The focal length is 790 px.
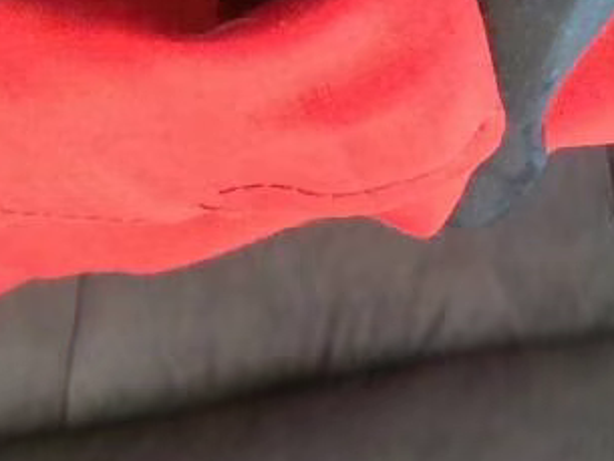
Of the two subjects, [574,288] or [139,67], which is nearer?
[139,67]

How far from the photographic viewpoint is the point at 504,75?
0.068 m

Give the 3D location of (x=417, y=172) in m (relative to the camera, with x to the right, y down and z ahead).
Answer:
(0.010, -0.005, 0.070)

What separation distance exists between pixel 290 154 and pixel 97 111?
1.6 cm

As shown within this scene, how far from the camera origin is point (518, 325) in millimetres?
584

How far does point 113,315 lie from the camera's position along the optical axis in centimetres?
56.5

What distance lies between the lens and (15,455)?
1.777ft

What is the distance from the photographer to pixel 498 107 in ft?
0.229

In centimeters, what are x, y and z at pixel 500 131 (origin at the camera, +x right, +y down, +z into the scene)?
(1.8, -0.9, 7.3)

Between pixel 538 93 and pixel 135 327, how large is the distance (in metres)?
0.521

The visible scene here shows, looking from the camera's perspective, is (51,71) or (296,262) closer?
(51,71)

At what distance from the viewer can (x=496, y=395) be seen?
55.2cm

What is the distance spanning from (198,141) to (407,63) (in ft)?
0.059

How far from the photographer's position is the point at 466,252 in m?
0.585

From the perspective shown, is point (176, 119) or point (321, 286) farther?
point (321, 286)

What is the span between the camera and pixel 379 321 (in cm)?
57.4

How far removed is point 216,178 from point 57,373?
1.744ft

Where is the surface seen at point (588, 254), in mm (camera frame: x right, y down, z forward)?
(214, 19, 599)

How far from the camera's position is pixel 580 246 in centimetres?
59.8
